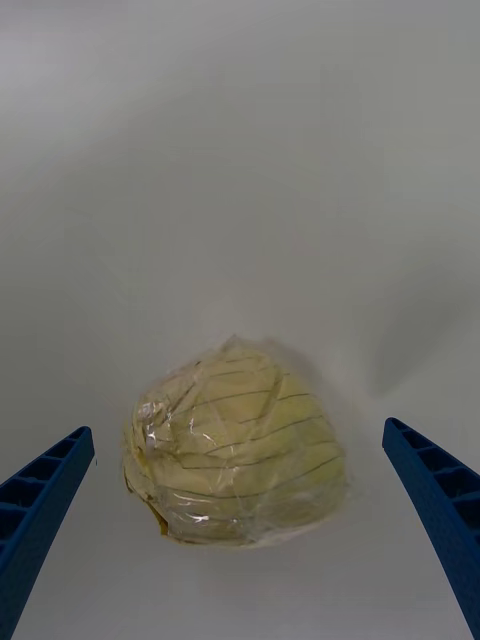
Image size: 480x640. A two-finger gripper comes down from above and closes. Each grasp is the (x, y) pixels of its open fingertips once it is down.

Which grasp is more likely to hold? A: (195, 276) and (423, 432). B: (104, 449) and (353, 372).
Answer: B

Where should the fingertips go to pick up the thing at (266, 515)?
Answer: [[133, 368], [353, 531]]

